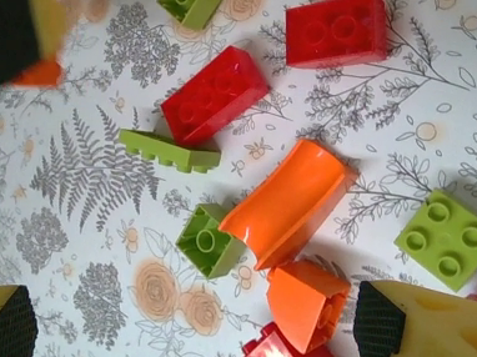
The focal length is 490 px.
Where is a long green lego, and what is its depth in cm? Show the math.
Position in the image: (151, 145)
Endpoints: (119, 138), (215, 166)
Apparent size = sqrt((215 - 119)^2 + (166 - 138)^2) = 100 px
Real size ≈ 6.7 cm
Distance from the camera = focal length * real size / apparent size = 490 * 6.7 / 100 = 32.8 cm
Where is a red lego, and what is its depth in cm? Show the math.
Position in the image: (340, 31)
Endpoints: (286, 36), (386, 24)
Apparent size = sqrt((386 - 286)^2 + (36 - 24)^2) = 101 px
Real size ≈ 5.1 cm
Distance from the camera = focal length * real size / apparent size = 490 * 5.1 / 101 = 24.7 cm
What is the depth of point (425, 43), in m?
0.240
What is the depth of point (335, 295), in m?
0.241
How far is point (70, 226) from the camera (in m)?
0.399
